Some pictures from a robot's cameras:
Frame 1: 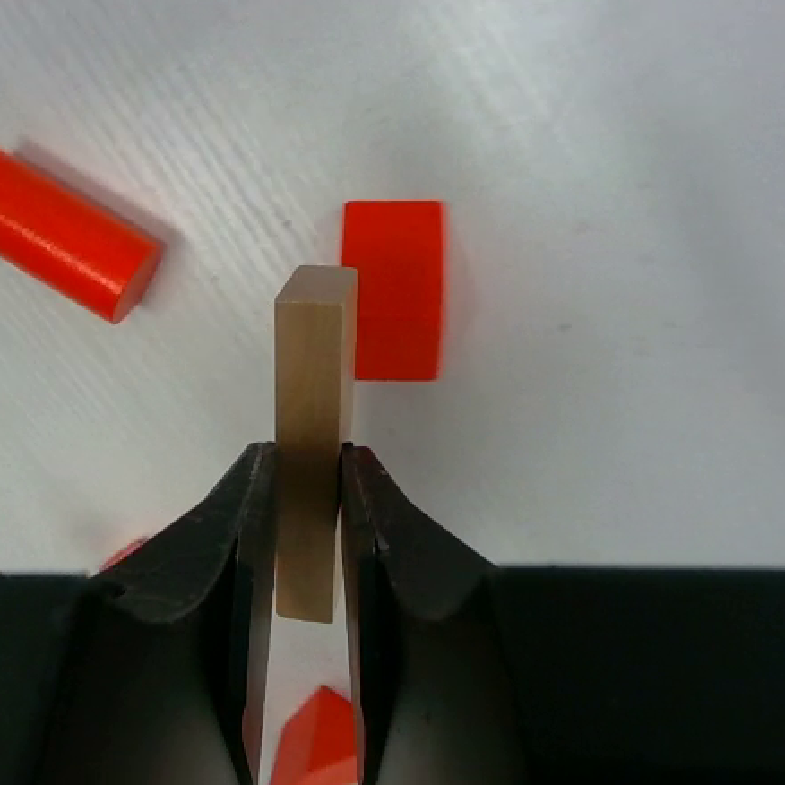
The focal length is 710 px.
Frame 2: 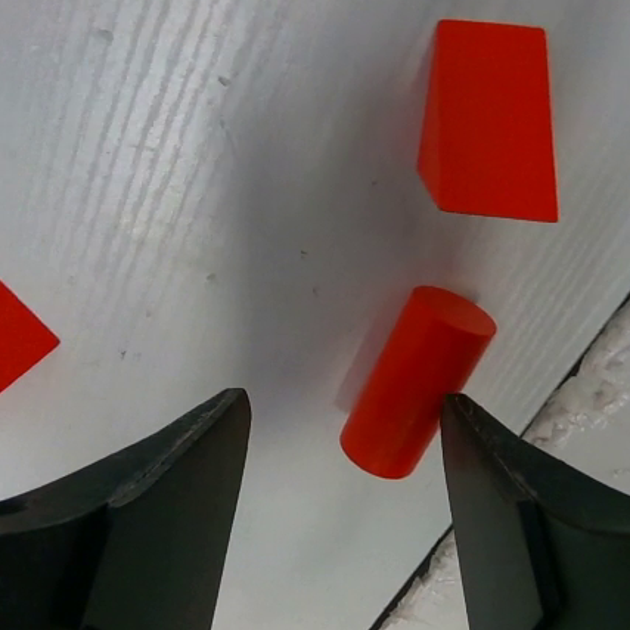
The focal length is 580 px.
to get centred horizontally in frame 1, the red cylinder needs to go right.
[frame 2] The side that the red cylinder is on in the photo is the right.
